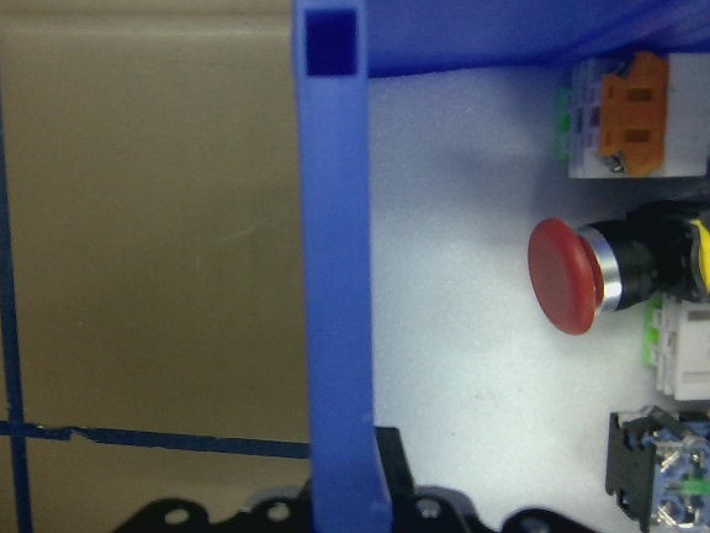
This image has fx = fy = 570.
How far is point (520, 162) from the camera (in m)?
0.271
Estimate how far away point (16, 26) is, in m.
0.313
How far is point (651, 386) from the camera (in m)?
0.283
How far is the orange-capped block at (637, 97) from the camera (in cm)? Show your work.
Actual size ≈ 5.1 cm
Edge pixels: (637, 52), (637, 177)
Apparent size = 177 − 52 = 125 px
Depth = focal length × actual size / apparent size = 570 × 5.1 / 125 = 23.3 cm
